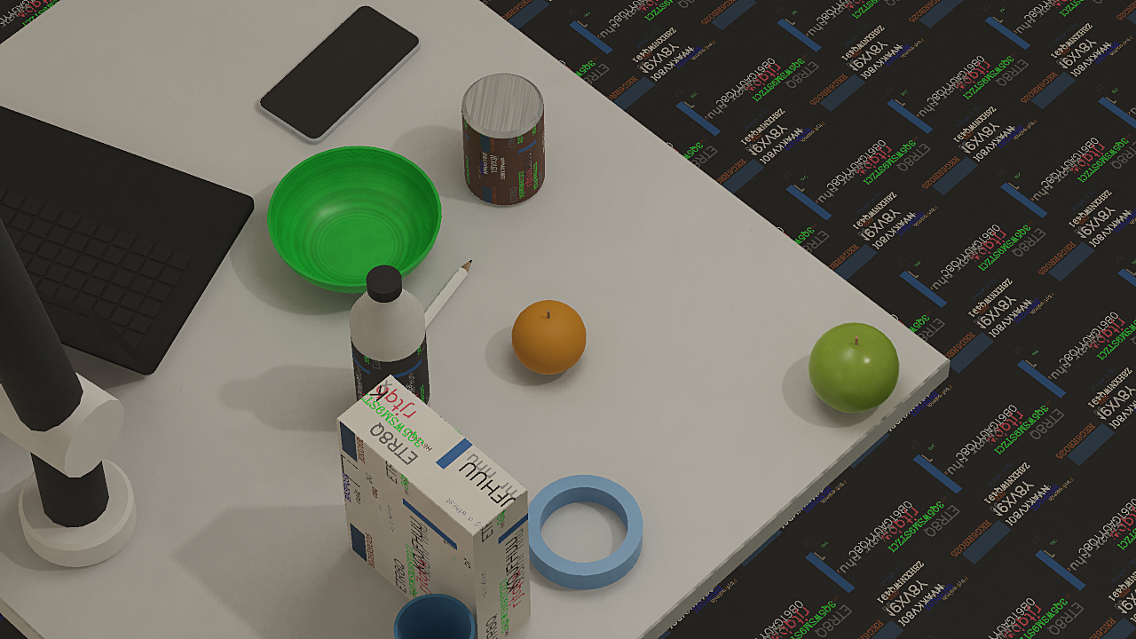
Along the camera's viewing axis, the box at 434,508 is 3.00 metres out.
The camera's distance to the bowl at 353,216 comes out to 3.40 metres.
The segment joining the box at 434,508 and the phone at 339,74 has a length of 0.63 metres.
